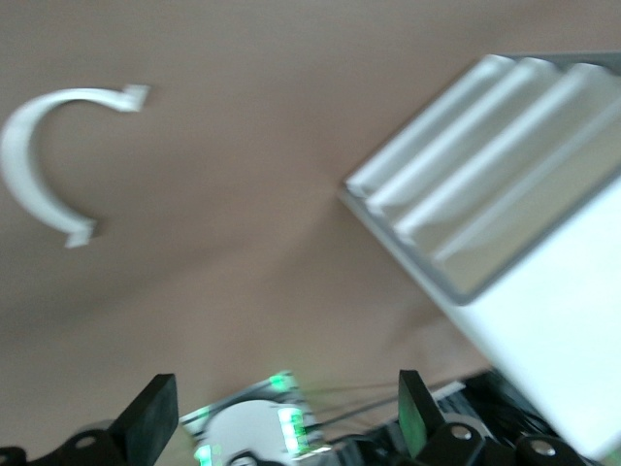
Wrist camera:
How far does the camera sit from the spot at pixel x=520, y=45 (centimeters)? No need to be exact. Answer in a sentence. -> In this image, the depth of the spot at pixel x=520, y=45 is roughly 51 cm.
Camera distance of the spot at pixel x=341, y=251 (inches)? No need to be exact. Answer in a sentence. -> Measured from the camera, the spot at pixel x=341, y=251 is 22 in away.
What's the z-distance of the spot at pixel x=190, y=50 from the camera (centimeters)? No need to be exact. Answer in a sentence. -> Seen from the camera, the spot at pixel x=190, y=50 lies at a depth of 40 cm.
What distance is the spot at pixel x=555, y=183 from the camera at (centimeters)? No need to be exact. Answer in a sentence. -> In this image, the depth of the spot at pixel x=555, y=183 is roughly 31 cm.
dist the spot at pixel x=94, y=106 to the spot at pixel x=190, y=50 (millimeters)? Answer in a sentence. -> The straight-line distance between the spot at pixel x=94, y=106 and the spot at pixel x=190, y=50 is 119 mm.
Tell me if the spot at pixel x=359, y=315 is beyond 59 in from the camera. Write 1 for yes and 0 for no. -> 0
